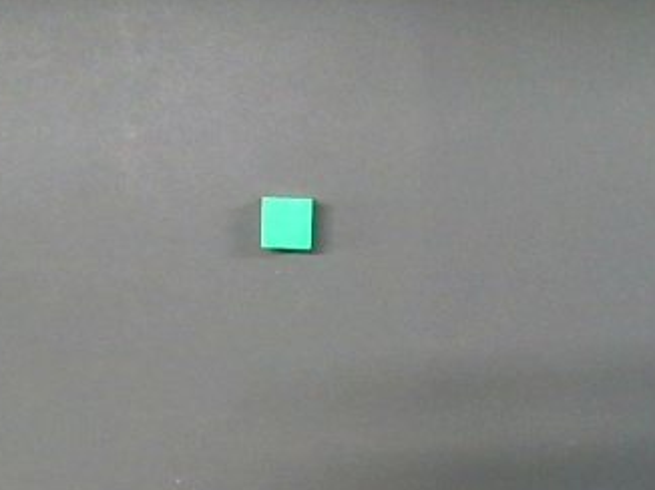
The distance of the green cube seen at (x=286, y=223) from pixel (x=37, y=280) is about 19.7 cm.
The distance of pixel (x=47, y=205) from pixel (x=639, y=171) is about 43.5 cm.
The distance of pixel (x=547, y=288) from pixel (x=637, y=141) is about 12.2 cm.
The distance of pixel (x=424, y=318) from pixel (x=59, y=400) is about 28.9 cm.
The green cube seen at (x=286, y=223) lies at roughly 55.2 cm from the camera.
